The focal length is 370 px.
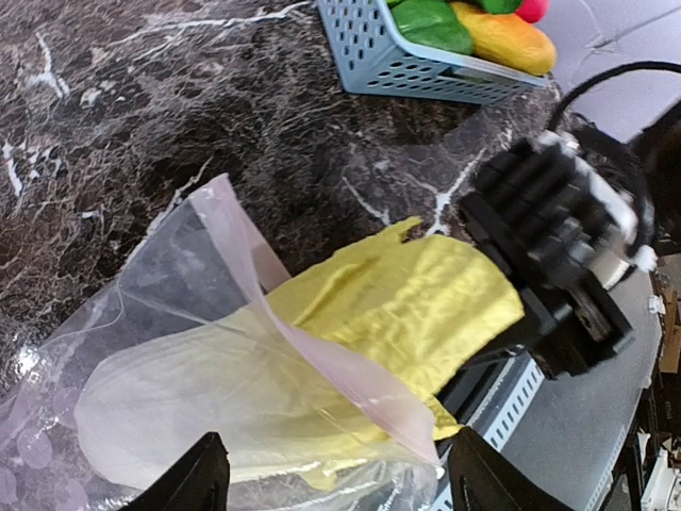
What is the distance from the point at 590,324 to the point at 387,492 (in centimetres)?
20.4

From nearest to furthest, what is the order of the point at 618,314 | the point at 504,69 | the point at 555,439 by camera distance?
the point at 618,314 → the point at 504,69 → the point at 555,439

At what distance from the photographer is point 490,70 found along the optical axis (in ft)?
0.795

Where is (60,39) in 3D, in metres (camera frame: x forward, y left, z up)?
(0.181, 0.197, 0.157)

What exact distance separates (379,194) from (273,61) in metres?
0.135

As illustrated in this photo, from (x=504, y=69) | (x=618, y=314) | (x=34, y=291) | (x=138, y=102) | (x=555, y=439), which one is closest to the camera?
(x=618, y=314)

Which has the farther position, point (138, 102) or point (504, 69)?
point (504, 69)

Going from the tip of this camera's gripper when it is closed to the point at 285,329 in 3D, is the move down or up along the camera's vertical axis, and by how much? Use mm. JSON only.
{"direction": "up", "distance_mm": 30}

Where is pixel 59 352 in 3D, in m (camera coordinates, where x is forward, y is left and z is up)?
(0.168, 0.160, -0.056)

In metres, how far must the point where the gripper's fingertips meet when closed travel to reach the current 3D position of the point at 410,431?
0.037

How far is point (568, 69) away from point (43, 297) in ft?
2.581

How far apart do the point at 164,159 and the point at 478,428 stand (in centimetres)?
34.1

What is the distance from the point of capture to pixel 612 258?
0.412 ft

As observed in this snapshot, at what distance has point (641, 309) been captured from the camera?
0.541 m

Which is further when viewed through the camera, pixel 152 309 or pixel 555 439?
pixel 555 439

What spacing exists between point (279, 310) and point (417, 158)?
0.220m

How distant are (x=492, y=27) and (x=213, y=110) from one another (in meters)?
0.241

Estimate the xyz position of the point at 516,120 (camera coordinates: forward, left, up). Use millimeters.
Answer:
(393, -231, 169)

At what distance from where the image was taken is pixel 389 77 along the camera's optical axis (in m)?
0.257

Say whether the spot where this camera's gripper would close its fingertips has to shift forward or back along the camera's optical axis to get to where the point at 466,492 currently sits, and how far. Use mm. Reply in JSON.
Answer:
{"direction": "back", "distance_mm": 28}

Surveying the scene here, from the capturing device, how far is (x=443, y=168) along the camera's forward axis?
31.6 cm

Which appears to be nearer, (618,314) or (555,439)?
(618,314)

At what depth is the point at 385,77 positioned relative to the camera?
0.256 m

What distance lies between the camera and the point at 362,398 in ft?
0.371

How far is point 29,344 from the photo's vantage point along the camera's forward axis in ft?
0.524

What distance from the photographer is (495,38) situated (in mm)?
254

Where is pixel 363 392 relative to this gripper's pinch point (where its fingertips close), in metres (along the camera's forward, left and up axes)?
(0.020, -0.008, 0.010)
